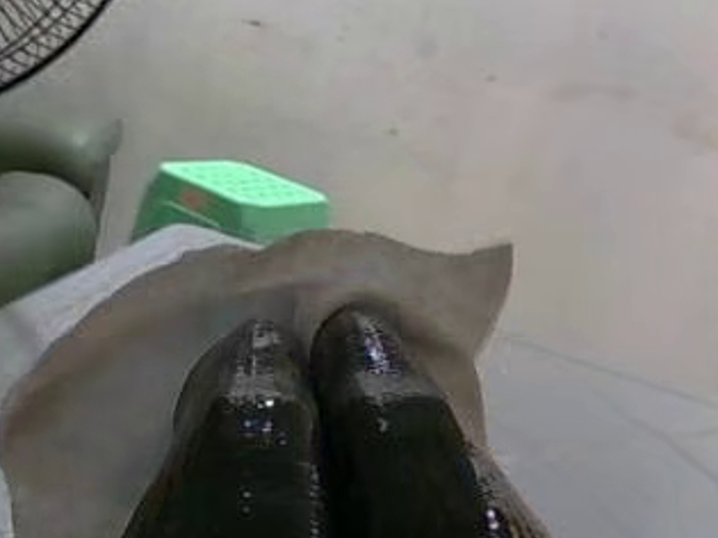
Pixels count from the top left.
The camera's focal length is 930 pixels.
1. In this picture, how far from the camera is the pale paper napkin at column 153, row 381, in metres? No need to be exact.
0.11 meters.
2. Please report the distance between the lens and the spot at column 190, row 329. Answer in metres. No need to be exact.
Close to 0.11 meters.
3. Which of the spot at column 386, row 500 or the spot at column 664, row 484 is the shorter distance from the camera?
The spot at column 386, row 500.
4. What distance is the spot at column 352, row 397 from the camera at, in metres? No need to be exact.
It's 0.08 meters away.
